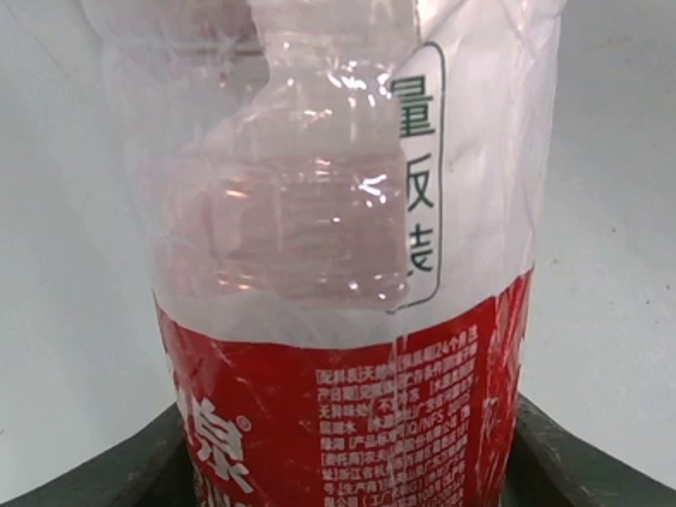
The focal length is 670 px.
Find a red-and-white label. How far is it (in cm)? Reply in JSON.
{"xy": [350, 464], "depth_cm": 8.6}
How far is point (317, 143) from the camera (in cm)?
7.2
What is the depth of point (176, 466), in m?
0.10
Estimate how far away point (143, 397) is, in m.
0.32
